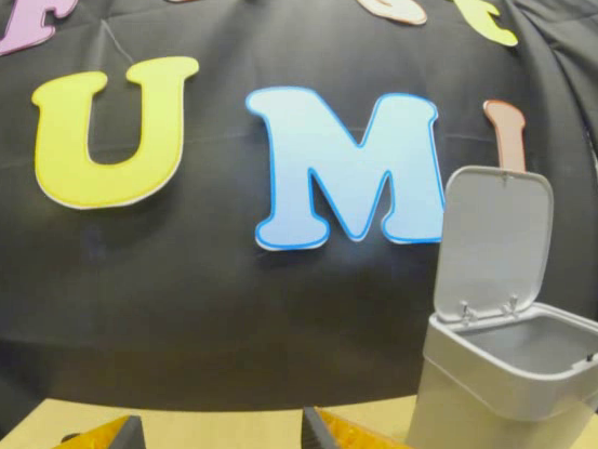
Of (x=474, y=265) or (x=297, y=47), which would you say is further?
(x=297, y=47)

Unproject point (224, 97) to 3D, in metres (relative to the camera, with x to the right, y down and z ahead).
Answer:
(-0.124, -0.268, 0.590)

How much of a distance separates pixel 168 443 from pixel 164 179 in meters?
0.534

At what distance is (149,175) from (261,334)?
0.376 metres

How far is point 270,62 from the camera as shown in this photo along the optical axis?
2.004 ft

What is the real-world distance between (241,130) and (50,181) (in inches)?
14.73

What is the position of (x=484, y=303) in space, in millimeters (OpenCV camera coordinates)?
(259, 108, 411)

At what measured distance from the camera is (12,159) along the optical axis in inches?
19.97

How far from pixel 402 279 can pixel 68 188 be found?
2.123 feet

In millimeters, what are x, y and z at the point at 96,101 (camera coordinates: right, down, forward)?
(-370, -289, 550)

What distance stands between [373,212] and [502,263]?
263 millimetres

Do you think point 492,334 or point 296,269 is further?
point 296,269

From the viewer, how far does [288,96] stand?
0.605 m

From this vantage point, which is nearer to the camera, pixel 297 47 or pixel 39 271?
pixel 39 271

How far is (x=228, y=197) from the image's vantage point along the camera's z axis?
0.579 m

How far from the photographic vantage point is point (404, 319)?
24.55 inches

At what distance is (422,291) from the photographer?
630 millimetres

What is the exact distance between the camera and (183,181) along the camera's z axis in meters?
0.568

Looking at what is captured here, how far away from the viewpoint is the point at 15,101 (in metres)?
0.514

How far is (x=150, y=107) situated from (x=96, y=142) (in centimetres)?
12.5

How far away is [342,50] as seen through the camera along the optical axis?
2.099 ft
